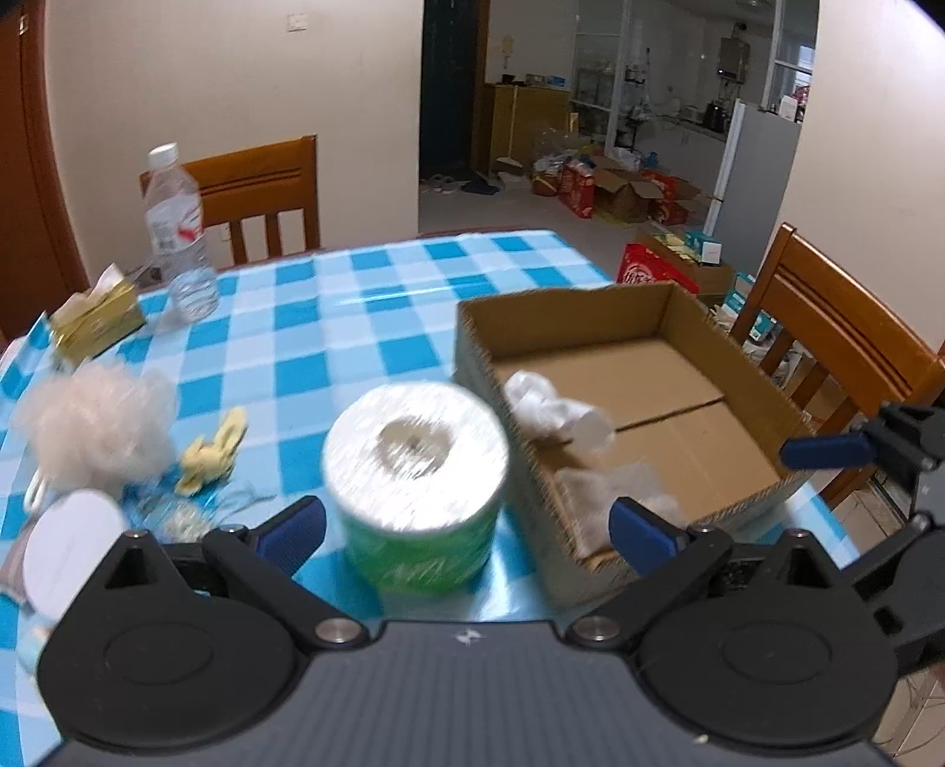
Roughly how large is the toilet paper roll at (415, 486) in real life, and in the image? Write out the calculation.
Real size ≈ 12.8 cm
Opposite edges: (415, 382), (415, 593)
Apparent size = 593 − 382 = 211 px
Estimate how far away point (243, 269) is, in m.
0.57
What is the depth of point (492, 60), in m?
3.02
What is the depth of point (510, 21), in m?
2.78
